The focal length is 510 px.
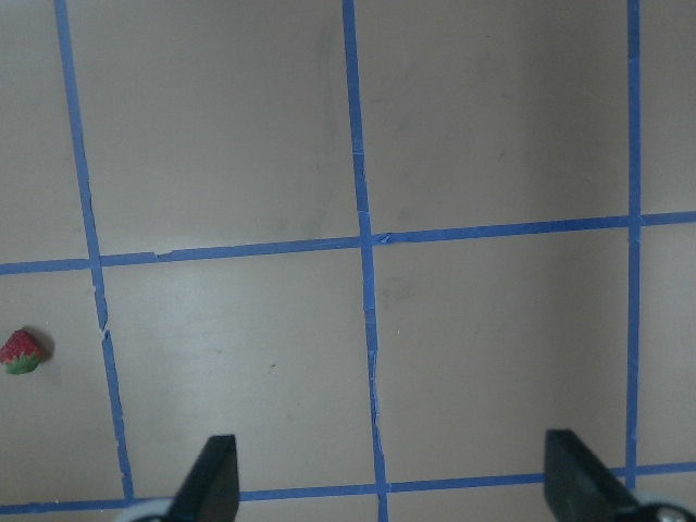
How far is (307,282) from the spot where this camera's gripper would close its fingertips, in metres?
0.301

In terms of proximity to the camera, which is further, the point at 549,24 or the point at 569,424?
the point at 569,424

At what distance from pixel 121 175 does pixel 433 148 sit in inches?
10.76

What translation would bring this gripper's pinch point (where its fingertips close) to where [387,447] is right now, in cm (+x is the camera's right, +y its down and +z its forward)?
(2.4, 11.7, 31.7)

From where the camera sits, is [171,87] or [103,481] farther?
[103,481]

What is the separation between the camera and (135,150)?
1.439 feet

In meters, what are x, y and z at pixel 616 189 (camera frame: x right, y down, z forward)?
(0.232, -0.064, 0.439)

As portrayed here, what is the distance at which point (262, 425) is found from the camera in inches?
18.70

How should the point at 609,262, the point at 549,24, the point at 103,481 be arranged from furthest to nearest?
the point at 103,481, the point at 609,262, the point at 549,24

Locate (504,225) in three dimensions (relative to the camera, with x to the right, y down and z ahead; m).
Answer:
(0.136, -0.033, 0.445)

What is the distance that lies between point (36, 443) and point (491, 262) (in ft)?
1.506

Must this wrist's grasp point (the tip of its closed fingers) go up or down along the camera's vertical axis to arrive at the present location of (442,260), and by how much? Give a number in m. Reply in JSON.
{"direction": "up", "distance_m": 0.060}

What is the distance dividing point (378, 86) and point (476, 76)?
83 mm

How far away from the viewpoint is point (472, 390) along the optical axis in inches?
18.43

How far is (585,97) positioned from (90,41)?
16.62 inches

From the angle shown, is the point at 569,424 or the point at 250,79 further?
the point at 569,424

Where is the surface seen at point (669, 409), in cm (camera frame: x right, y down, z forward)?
(29.8, 13.7, 46.8)

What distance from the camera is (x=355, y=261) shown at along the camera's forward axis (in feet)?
1.481

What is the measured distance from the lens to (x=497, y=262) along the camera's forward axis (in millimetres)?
450

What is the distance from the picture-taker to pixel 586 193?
440mm

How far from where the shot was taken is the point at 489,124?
433 mm

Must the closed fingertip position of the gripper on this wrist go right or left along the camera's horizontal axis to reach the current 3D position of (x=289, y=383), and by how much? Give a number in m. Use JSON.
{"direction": "left", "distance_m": 0.068}

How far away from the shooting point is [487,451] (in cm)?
47.7

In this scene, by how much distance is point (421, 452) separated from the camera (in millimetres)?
478

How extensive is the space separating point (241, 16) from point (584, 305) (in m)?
0.390

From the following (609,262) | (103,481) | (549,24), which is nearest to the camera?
(549,24)

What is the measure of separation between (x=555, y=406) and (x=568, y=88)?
0.284 meters
